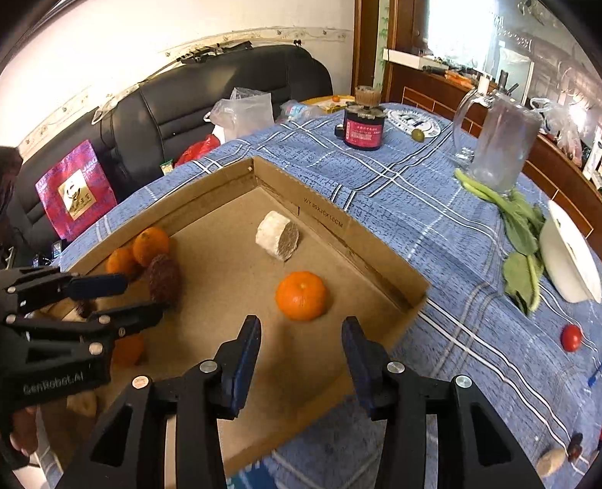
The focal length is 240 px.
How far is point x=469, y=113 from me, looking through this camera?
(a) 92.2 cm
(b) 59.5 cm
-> (b) 59.5 cm
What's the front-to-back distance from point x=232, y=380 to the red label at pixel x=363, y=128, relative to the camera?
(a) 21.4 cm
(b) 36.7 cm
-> (a) 21.4 cm
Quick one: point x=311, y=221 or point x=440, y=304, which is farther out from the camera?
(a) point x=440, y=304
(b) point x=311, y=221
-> (b) point x=311, y=221
